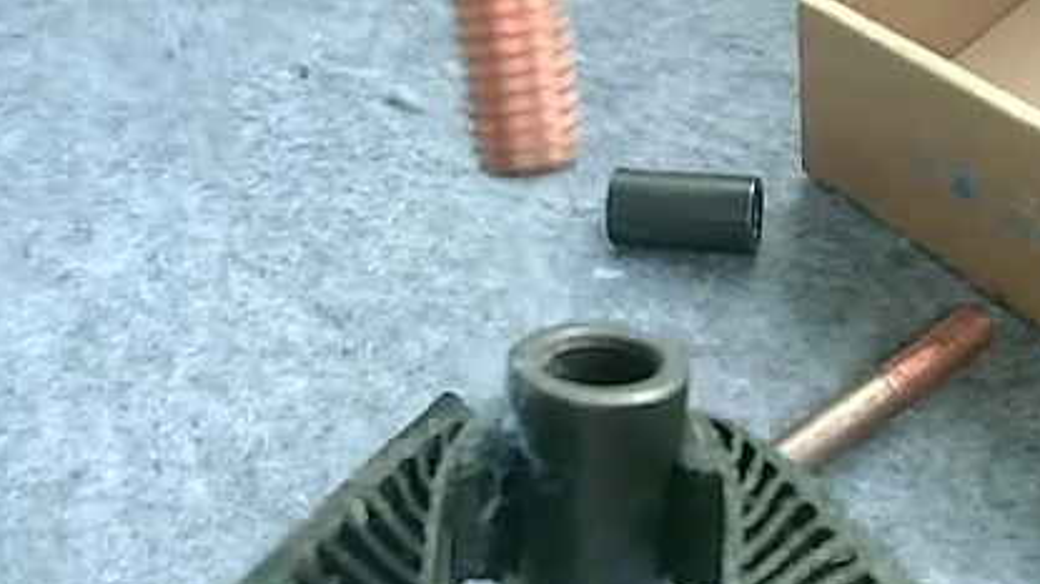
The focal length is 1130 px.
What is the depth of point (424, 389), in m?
0.245
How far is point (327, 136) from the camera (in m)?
0.305
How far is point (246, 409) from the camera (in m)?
0.246
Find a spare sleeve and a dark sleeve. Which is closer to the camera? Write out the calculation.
Spare sleeve: at (687, 211), depth ≈ 25.4 cm
Dark sleeve: at (587, 532), depth ≈ 11.3 cm
Depths: 11.3 < 25.4
Answer: dark sleeve
